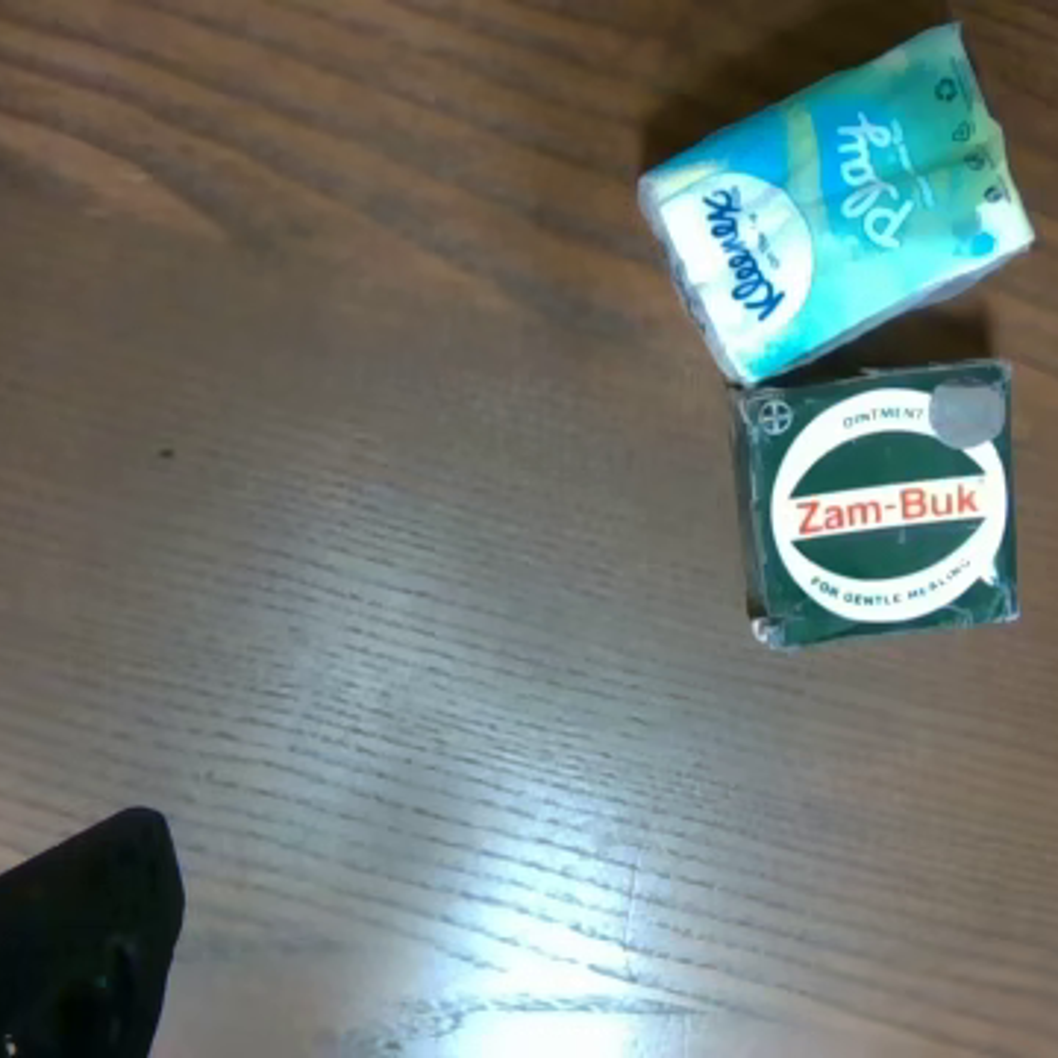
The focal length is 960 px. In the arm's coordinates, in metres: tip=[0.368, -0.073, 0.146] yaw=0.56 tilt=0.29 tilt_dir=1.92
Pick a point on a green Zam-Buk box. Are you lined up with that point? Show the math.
Green Zam-Buk box: pixel (874, 471)
Going straight down, the gripper lands at: (588, 557)
Gap right in the image ≈ 0.064 m
Gap up in the image ≈ 0.026 m
Image right, in the arm's axes = (cos(yaw), sin(yaw)) = (cos(0.56), sin(0.56)) = (0.847, 0.531)
Image up, in the arm's axes = (-sin(yaw), cos(yaw)) = (-0.531, 0.847)
Move = gap right · image right + gap up · image up = 0.064 · (0.847, 0.531) + 0.026 · (-0.531, 0.847) = (0.040, 0.056) m
New position = tip + move = (0.368, -0.073) + (0.040, 0.056) = (0.408, -0.017) m
Length of the move = √(0.040² + 0.056²) = 0.069 m
Lined up (within 0.02 m)? 0.069 ≥ 0.02, so no
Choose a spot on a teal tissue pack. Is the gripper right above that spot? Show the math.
Teal tissue pack: pixel (836, 210)
Going straight down, the gripper lands at: (588, 557)
Gap right in the image ≈ 0.051 m
Gap up in the image ≈ 0.083 m
Image right, in the arm's axes = (cos(yaw), sin(yaw)) = (cos(0.56), sin(0.56)) = (0.847, 0.531)
Image up, in the arm's axes = (-sin(yaw), cos(yaw)) = (-0.531, 0.847)
Move = gap right · image right + gap up · image up = 0.051 · (0.847, 0.531) + 0.083 · (-0.531, 0.847) = (-0.001, 0.097) m
New position = tip + move = (0.368, -0.073) + (-0.001, 0.097) = (0.367, 0.024) m
Length of the move = √((-0.001)² + 0.097²) = 0.097 m
Lined up (within 0.02 m)? 0.097 ≥ 0.02, so no
